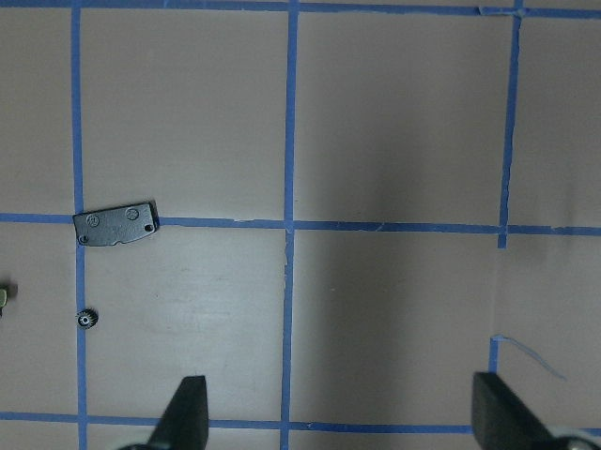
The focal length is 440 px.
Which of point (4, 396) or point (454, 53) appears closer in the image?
point (454, 53)

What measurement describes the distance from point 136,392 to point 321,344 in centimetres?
22.6

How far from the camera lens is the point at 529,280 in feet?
1.637

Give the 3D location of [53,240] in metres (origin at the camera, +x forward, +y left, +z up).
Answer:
(0.499, 0.287, -0.016)

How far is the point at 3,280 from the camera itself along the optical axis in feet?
1.653

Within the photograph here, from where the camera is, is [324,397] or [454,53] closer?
[454,53]

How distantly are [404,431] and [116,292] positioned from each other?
0.374m

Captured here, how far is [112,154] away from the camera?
0.490 meters

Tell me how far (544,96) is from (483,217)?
14.9cm

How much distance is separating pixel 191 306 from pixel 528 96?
44.8cm

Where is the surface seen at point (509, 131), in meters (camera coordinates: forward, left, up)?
(0.485, -0.230, 0.106)

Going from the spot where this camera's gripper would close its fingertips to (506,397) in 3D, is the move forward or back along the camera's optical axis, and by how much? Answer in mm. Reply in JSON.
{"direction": "back", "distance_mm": 35}

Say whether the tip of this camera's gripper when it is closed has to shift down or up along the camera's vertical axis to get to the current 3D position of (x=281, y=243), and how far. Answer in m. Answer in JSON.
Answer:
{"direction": "up", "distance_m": 0.039}

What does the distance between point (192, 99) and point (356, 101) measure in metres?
0.183

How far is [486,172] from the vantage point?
1.604 feet

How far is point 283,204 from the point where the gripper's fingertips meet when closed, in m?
0.345

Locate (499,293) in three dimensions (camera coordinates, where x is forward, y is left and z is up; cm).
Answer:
(50.1, -22.5, -7.7)

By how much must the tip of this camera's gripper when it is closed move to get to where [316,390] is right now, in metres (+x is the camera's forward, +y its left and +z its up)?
(0.352, -0.004, -0.135)

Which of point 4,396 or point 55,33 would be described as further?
point 4,396

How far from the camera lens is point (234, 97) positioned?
0.484m

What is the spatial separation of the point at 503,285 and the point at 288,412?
29.1 cm

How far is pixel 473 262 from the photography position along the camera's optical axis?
498mm

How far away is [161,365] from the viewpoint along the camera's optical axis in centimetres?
51.1

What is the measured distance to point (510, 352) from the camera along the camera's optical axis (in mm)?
506

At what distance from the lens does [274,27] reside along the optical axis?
18.79 inches
